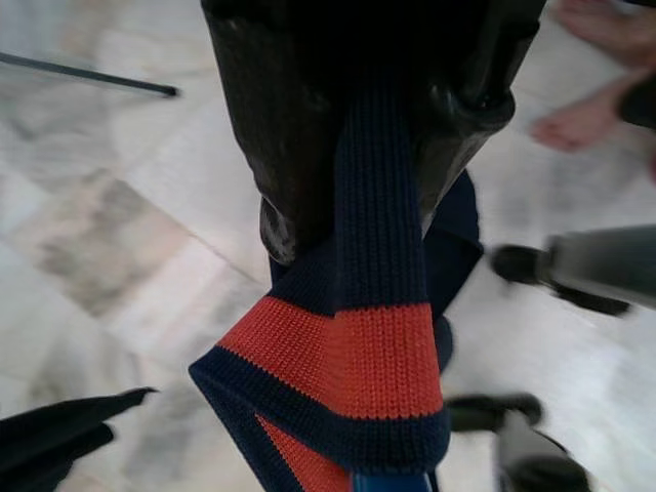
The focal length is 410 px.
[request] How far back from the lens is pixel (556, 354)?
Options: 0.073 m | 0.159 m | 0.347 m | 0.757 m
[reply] 0.757 m
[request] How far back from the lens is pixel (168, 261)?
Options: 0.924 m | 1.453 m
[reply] 0.924 m
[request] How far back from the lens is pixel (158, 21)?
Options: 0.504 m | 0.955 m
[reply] 0.955 m
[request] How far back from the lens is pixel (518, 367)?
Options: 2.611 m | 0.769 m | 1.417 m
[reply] 0.769 m
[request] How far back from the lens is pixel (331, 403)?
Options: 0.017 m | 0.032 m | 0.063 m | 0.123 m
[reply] 0.063 m
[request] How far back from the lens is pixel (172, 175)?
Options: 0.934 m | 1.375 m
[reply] 0.934 m
